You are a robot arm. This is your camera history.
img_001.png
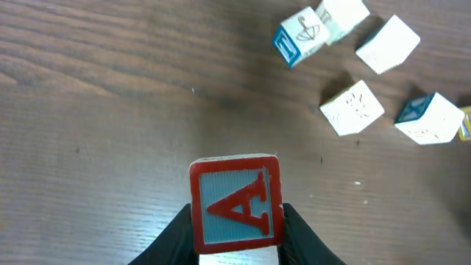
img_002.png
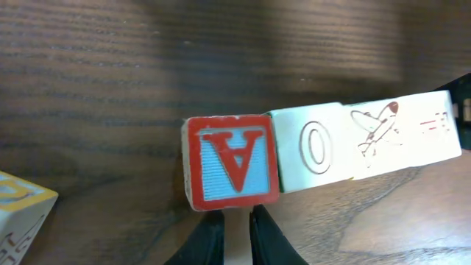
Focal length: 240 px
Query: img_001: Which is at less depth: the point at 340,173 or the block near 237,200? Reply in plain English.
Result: Of the point at 340,173 and the block near 237,200, the one in front from the camera's view is the block near 237,200.
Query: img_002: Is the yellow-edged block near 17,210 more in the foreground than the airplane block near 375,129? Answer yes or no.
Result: Yes.
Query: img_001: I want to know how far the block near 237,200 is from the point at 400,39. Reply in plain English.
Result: Measured in 3D, the distance from the block near 237,200 to the point at 400,39 is 20.6 cm.
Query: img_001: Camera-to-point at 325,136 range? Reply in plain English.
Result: The point at 325,136 is at a depth of 21.2 cm.
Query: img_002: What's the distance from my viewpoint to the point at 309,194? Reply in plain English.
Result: The range from the camera to the point at 309,194 is 11.8 cm.
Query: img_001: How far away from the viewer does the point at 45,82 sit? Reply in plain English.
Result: The range from the camera to the point at 45,82 is 19.2 cm.
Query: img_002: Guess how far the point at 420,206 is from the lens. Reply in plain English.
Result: The point at 420,206 appears at a camera distance of 13.6 cm.
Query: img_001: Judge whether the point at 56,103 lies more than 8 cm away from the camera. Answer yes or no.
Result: Yes.
